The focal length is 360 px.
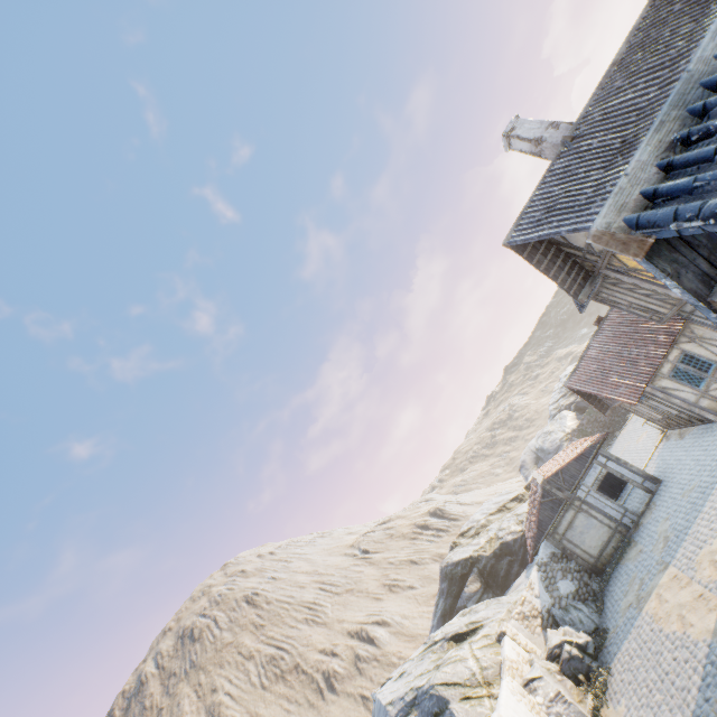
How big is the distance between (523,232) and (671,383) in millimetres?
12093

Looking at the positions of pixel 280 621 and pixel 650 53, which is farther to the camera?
pixel 280 621

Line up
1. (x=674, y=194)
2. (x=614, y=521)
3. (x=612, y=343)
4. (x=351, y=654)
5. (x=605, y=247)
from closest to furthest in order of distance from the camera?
(x=674, y=194)
(x=605, y=247)
(x=614, y=521)
(x=612, y=343)
(x=351, y=654)

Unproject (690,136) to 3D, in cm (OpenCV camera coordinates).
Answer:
(186, -124, 200)

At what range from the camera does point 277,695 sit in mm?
43781

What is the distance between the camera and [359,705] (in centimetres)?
3672

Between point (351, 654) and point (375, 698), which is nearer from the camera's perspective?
point (375, 698)

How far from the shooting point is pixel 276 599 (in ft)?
201

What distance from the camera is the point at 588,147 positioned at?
38.5ft

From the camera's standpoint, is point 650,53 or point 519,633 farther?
point 519,633

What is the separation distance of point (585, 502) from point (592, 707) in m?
8.97

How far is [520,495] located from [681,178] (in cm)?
3932

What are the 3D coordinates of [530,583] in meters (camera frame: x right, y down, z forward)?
(8.54, 11.16, 17.81)

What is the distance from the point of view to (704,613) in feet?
34.1

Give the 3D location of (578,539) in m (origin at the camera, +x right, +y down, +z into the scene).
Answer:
(11.66, 9.58, 18.98)

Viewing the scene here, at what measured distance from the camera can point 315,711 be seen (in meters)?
39.1

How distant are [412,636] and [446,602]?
14.8 metres

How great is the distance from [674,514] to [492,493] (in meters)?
52.1

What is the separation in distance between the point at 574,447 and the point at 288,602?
55268mm

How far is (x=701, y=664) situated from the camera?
9438 millimetres

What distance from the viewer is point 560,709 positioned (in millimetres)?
12234

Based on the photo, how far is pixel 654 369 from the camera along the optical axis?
57.9 ft

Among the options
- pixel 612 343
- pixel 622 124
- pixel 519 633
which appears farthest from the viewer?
pixel 612 343
